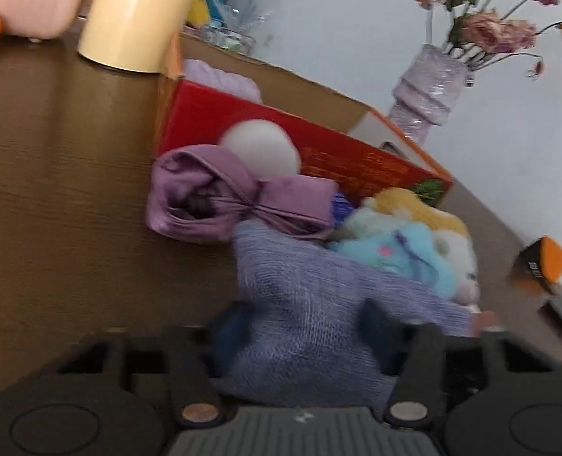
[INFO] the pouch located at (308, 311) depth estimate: 139 mm.
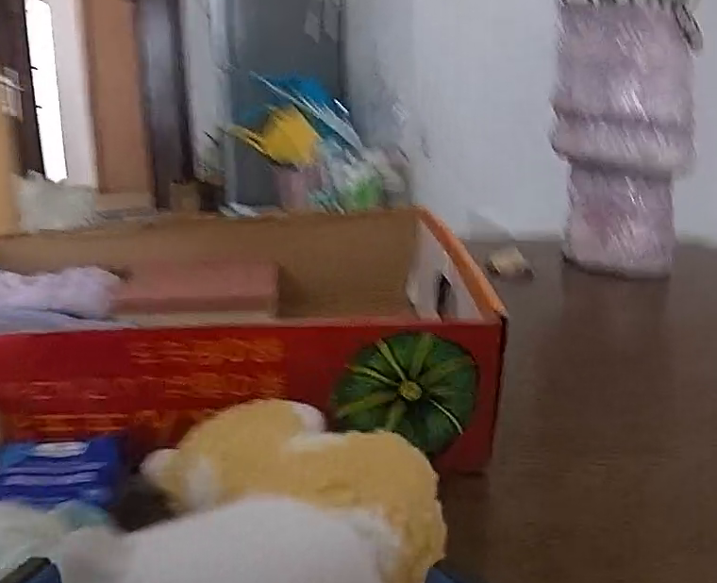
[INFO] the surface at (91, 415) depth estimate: 274 mm.
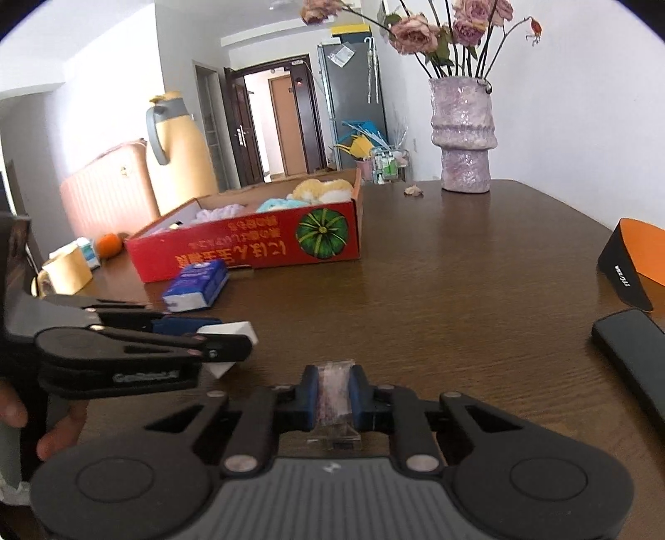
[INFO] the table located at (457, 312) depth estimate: 245 mm.
